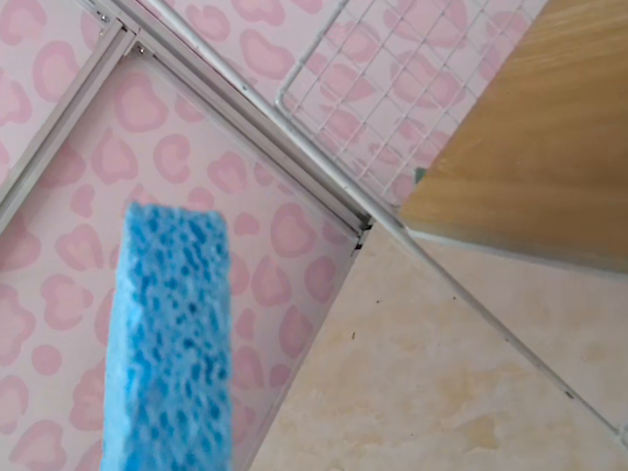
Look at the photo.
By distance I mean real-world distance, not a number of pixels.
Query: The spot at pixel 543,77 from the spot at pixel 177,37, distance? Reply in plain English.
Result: Estimated: 56.5 cm.
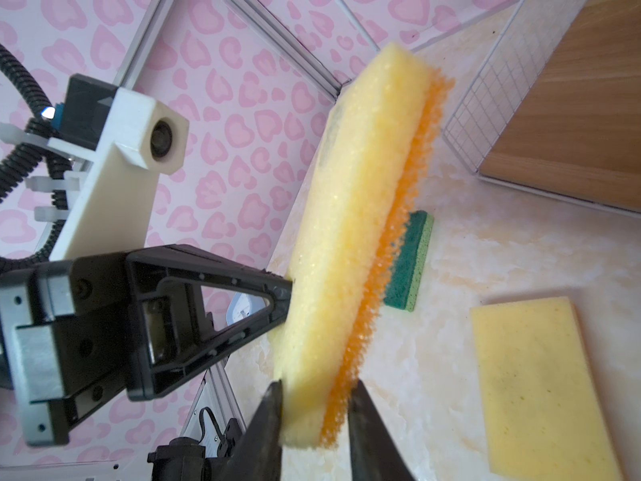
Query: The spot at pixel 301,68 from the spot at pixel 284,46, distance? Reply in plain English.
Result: Estimated: 6.1 cm.
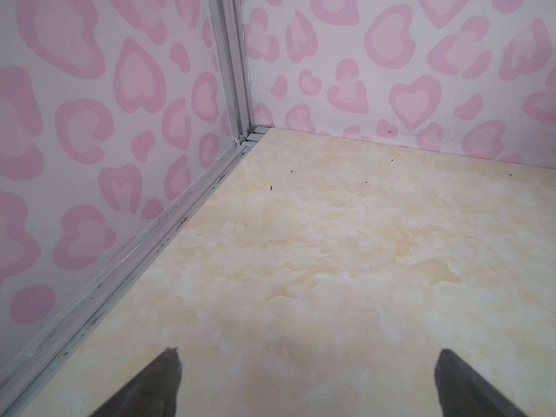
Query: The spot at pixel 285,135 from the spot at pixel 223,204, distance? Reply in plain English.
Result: Estimated: 18.0 cm.
